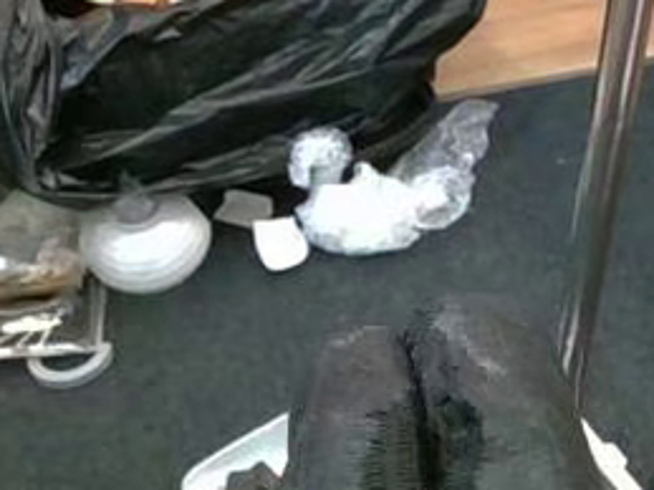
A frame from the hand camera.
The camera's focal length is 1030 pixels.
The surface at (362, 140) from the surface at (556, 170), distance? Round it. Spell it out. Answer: eighteen centimetres
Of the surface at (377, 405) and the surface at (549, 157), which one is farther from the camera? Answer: the surface at (549, 157)
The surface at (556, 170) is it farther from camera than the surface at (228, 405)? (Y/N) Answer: Y
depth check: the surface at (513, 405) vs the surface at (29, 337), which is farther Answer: the surface at (29, 337)
